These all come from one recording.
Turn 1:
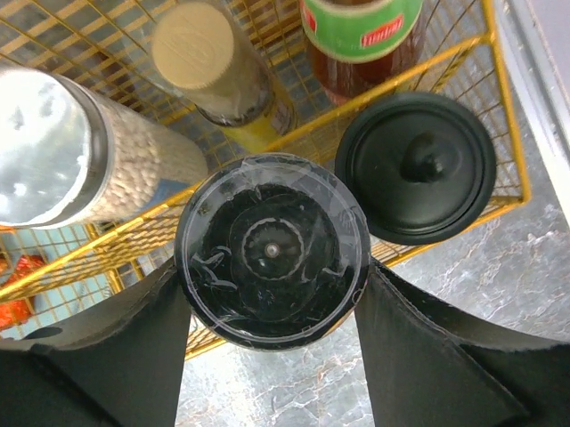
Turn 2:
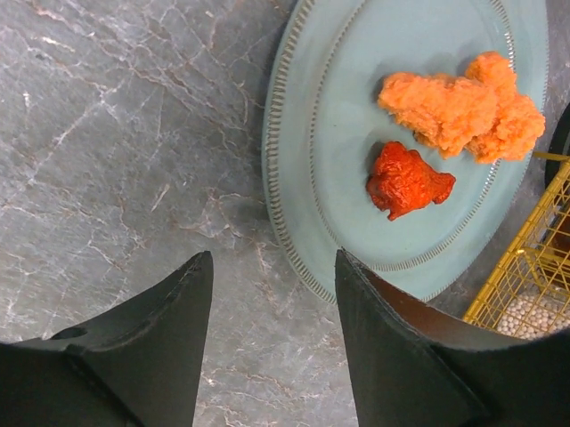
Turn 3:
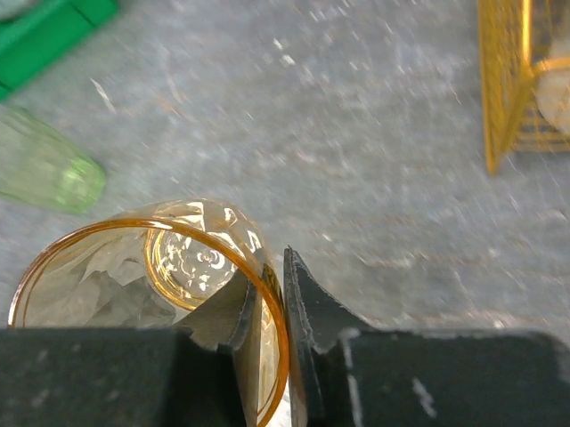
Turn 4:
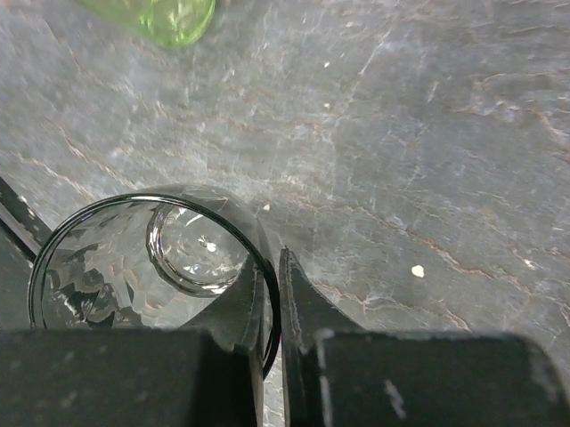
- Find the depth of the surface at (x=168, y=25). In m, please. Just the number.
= 0.276
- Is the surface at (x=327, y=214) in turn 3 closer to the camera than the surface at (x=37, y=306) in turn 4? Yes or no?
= no
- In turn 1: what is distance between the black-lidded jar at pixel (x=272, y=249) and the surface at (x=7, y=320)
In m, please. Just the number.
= 0.301
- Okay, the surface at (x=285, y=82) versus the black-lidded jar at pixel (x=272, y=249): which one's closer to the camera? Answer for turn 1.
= black-lidded jar at pixel (x=272, y=249)
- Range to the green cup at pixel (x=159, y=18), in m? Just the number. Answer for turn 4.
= 0.279
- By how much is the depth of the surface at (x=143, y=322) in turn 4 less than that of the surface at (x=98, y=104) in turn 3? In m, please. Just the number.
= 0.282
